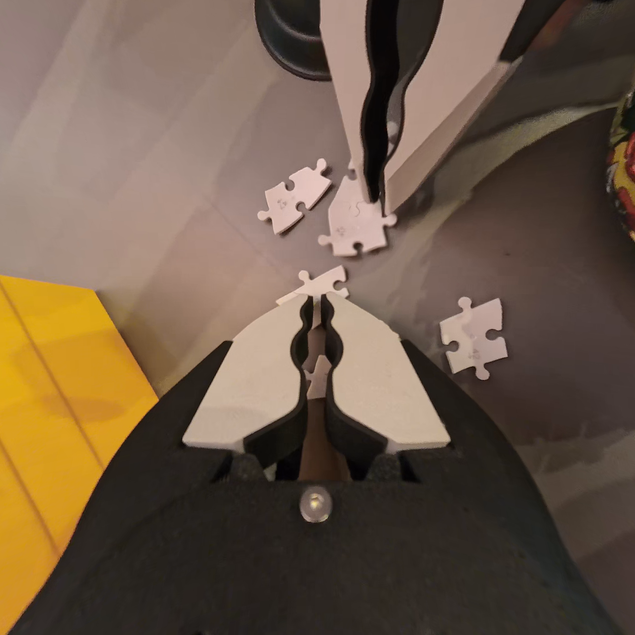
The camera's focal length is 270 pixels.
Tell me the distance from the camera to pixel [589, 184].
A. 96.2 cm
B. 12.0 cm
C. 24.0 cm
D. 48.1 cm
Answer: B. 12.0 cm
I want to know how far pixel [13, 264] is from the camera.
A. 19.6 cm
B. 30.7 cm
Answer: A. 19.6 cm
Please report the distance between the lens and pixel [150, 309].
A. 17.2 cm
B. 25.8 cm
Answer: A. 17.2 cm
Pick the farther one: pixel [617, 243] or pixel [369, 407].
A. pixel [369, 407]
B. pixel [617, 243]
Answer: B. pixel [617, 243]
Compare the depth of pixel [351, 174] and pixel [43, 569]. Which is farther?
A. pixel [351, 174]
B. pixel [43, 569]
Answer: A. pixel [351, 174]
What is the Euclidean distance between pixel [589, 184] and pixel [351, 174]?
A. 1.2 cm
B. 10.8 cm
C. 5.2 cm
D. 2.5 cm
Answer: B. 10.8 cm
